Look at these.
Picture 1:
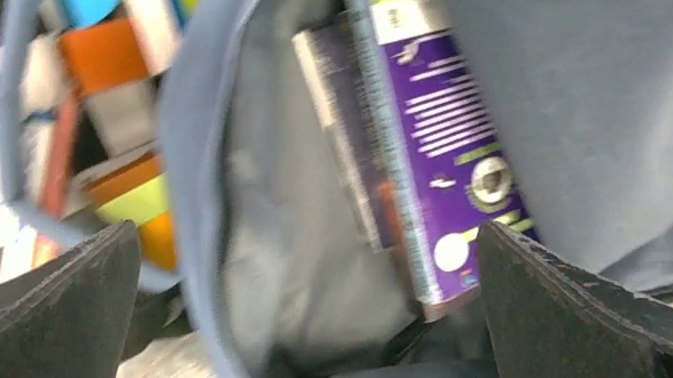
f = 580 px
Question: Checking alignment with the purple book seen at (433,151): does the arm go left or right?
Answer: Right

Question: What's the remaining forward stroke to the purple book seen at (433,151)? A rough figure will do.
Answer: 0.15 m

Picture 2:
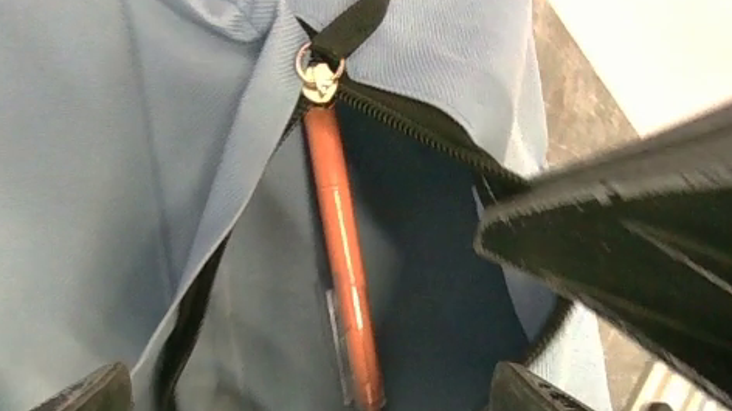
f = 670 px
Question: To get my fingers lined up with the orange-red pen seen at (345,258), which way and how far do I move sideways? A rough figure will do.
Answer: 0.01 m to the right

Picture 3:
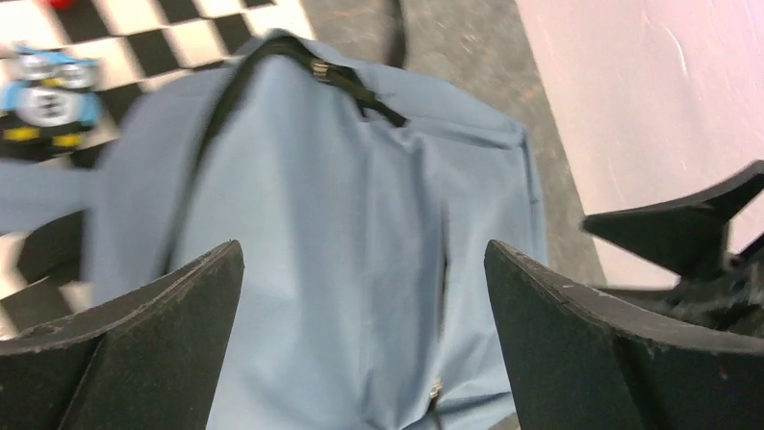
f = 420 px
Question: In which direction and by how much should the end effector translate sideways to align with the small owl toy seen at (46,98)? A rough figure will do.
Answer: 0.21 m to the left

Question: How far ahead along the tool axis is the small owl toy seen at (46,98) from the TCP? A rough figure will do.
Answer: 0.15 m

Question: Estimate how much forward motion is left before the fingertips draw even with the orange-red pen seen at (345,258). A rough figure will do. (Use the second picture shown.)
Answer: 0.07 m

